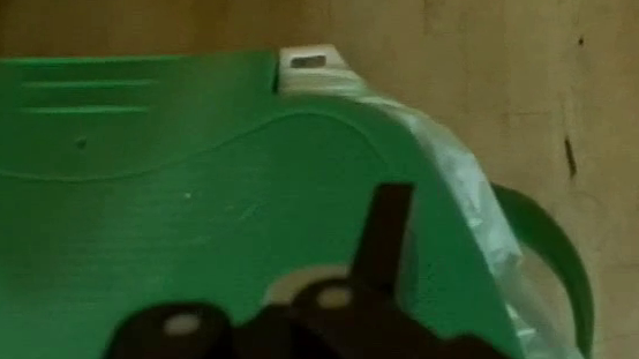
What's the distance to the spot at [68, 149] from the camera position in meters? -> 0.253 m
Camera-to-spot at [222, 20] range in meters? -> 0.511 m
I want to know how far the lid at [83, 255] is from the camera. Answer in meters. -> 0.244 m
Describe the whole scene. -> A large green plastic object with rounded corners fills much of the view, with crinkled, whitish plastic film along its edge and a curved green strip at the right. It rests on a pale wooden surface with a few dark marks. Dark gripper parts reach in from the bottom.
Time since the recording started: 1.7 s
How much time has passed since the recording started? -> 1.7 s
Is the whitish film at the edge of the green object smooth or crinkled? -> It is crinkled.
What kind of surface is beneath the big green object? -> A light wooden surface
